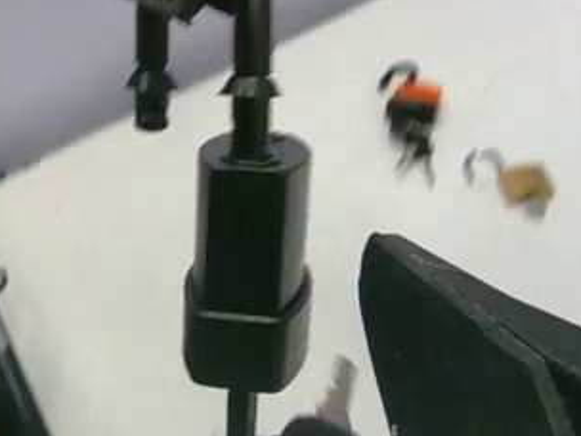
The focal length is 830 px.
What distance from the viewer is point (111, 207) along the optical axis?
2.563 feet

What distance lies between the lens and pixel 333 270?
2.321 ft

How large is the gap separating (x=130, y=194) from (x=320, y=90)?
222mm

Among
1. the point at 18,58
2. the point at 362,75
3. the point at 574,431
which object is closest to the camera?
the point at 574,431

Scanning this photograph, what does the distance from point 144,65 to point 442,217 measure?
1.857ft

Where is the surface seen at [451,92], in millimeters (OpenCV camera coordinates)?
(152, -123, 835)

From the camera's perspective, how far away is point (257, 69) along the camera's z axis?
0.559 ft

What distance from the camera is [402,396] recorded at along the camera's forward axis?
13.4 centimetres

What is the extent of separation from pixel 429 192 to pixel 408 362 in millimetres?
633

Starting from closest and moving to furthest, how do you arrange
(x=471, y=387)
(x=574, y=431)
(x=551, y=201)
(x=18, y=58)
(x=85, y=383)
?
(x=574, y=431), (x=471, y=387), (x=85, y=383), (x=551, y=201), (x=18, y=58)

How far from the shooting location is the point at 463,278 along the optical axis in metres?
0.13

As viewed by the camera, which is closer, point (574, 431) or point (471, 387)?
point (574, 431)

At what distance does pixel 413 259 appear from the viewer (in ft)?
0.43

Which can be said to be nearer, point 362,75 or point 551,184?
point 551,184

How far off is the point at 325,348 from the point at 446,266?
54.0cm

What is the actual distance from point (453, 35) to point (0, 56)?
1.532 ft

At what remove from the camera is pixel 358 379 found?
2.105ft

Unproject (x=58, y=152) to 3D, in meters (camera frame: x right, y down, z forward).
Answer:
(-0.242, -0.068, 0.840)

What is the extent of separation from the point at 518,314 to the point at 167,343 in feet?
1.93

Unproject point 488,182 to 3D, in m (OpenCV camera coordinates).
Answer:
(0.165, -0.032, 0.755)

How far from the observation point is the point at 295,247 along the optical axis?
0.595ft

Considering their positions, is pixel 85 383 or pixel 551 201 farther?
pixel 551 201

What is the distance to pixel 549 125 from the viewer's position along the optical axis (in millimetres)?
794
